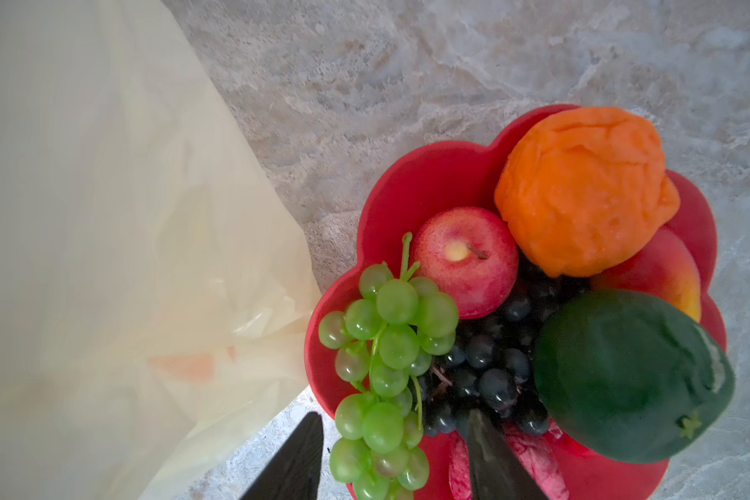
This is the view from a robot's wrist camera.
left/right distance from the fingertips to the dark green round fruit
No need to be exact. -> Best guess: 10 cm to the right.
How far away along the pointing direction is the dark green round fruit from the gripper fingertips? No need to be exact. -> Estimated 2 cm.
